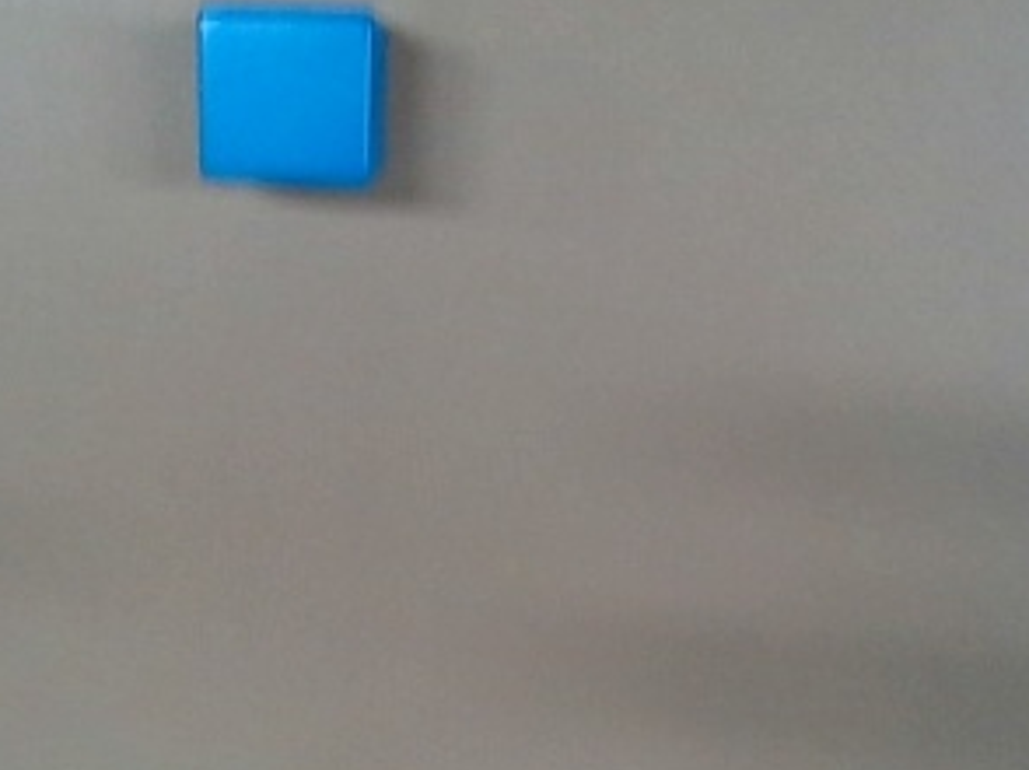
- How wide is the blue block where the fingers would close on it?
- ~2.0 in
